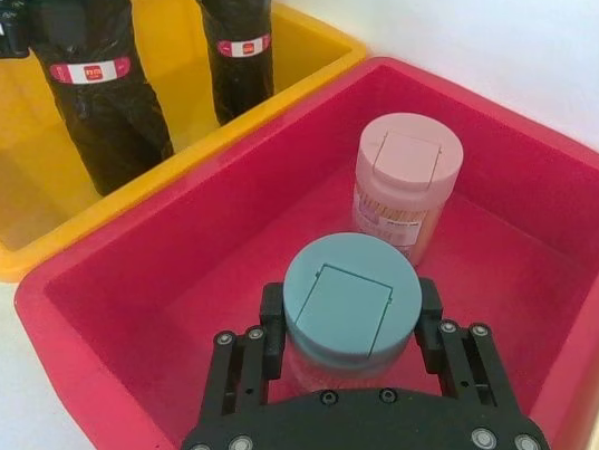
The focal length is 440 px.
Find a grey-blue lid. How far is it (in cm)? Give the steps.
Pixel: (350, 288)
Opposite edges: (284, 302), (421, 302)
Size in pixels = 421 - 284 = 137 px
Real size ~ 4.6 cm
Distance from the camera = focal length * real size / size in pixels = 440 * 4.6 / 137 = 14.8 cm
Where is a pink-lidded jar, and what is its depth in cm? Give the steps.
Pixel: (411, 155)
Opposite edges: (357, 162), (445, 201)
Size in pixels = sqrt((445 - 357)**2 + (201 - 162)**2) = 96 px
Real size ~ 4.6 cm
Distance from the camera = focal length * real size / size in pixels = 440 * 4.6 / 96 = 21.1 cm
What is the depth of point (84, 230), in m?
0.180
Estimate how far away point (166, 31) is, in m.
0.357
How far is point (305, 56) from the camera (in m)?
0.325
